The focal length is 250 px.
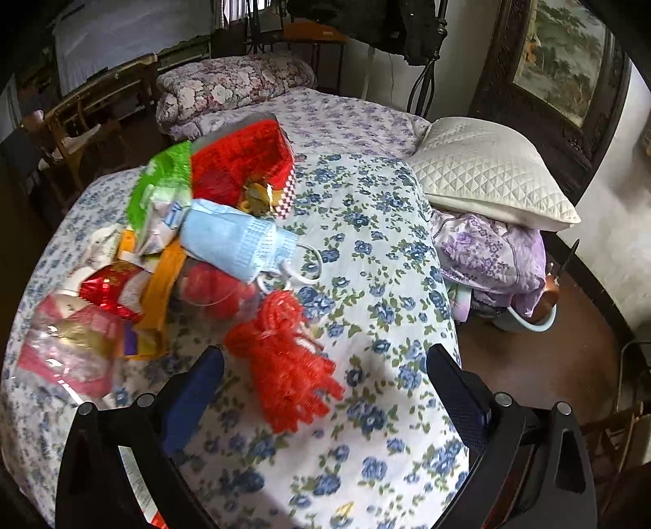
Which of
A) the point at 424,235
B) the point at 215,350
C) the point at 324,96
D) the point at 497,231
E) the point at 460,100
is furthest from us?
the point at 324,96

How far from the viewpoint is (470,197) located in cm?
36.0

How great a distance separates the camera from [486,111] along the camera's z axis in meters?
0.70

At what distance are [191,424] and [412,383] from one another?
12.3 cm

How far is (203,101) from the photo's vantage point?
788mm

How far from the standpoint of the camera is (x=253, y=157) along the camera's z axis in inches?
5.30

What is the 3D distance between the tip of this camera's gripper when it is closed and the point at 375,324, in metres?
0.04

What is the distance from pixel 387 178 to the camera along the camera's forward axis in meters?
0.26

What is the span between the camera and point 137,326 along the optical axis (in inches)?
4.23

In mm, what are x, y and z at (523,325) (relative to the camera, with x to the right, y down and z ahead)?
(589, 143, 573)

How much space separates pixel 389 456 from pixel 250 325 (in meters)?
0.11

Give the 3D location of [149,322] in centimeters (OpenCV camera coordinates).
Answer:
(-9.5, 2.4, 10.9)

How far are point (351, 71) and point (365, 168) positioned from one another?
58.39 inches

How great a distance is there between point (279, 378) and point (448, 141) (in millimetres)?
690

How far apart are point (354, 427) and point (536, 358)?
96.3cm

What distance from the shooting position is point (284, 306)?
13.5 centimetres

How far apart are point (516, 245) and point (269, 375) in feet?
1.27

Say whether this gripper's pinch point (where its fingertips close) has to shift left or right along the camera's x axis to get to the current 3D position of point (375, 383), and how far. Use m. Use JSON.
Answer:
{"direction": "right", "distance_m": 0.028}

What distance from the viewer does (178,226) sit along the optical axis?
13.8 cm

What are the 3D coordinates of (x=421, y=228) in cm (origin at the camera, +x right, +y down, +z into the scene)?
(8.8, -4.6, 22.0)

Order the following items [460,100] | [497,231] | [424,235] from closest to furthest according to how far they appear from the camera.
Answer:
1. [424,235]
2. [497,231]
3. [460,100]

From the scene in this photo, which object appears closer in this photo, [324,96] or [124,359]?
[124,359]

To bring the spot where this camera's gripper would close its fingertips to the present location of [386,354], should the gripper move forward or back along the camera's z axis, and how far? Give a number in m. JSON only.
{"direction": "forward", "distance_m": 0.020}

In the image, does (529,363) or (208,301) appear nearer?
(208,301)

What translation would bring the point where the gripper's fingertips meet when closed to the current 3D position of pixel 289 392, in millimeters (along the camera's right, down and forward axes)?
(-19, 18, -19)

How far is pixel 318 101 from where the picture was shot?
0.98 meters

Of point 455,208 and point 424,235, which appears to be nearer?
point 424,235
